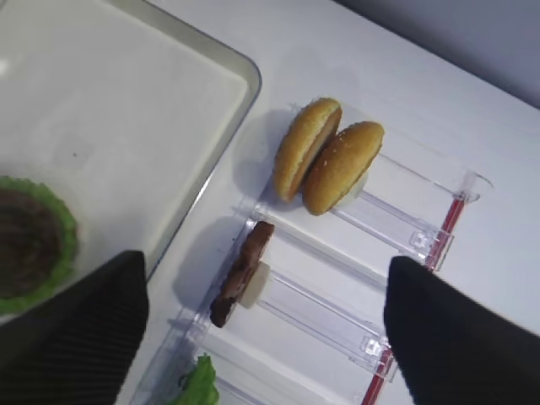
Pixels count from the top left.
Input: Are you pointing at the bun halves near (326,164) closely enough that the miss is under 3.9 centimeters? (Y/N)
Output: N
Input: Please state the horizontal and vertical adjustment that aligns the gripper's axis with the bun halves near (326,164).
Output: Right 0.044 meters / down 0.032 meters.
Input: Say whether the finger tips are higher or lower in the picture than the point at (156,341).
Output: Higher.
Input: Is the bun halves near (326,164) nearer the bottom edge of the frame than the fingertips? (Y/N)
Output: N.
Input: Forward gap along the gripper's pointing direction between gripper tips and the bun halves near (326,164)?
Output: About 0.200 meters.
